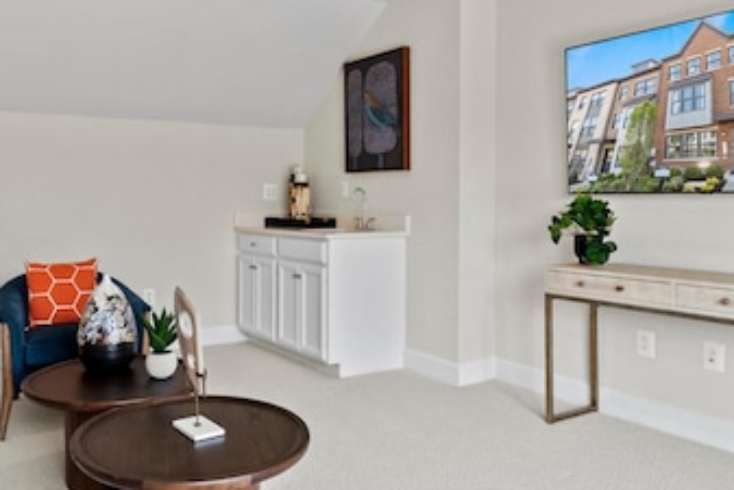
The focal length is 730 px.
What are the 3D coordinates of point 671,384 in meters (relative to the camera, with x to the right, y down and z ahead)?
(1.36, 0.63, 3.56)

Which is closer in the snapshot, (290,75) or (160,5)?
(160,5)

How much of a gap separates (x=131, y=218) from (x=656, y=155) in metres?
3.19

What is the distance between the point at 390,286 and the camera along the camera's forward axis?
4.56 m

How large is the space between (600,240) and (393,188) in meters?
1.47

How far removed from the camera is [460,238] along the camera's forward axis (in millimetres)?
4203

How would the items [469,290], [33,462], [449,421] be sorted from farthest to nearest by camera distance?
[469,290]
[449,421]
[33,462]

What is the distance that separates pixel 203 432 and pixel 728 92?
2.53 m

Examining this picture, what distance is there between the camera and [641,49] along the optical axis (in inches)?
139

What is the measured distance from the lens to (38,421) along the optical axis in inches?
131

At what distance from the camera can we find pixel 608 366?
381 centimetres

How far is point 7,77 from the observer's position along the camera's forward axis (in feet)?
13.3

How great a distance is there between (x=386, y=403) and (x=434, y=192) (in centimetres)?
126

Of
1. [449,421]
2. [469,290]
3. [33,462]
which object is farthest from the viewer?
[469,290]

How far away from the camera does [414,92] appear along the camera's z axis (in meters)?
4.50

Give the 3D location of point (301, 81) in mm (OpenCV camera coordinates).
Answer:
(-468, -1146, 5080)

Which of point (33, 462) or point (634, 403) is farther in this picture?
point (634, 403)

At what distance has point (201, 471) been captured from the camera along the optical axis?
192cm

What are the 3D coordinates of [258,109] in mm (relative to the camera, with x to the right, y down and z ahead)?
(-789, -970, 5165)

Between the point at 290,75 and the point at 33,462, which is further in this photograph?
the point at 290,75

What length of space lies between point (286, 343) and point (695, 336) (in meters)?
2.33

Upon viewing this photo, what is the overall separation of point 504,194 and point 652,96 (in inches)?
39.6

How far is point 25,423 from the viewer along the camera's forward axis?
3.29 m
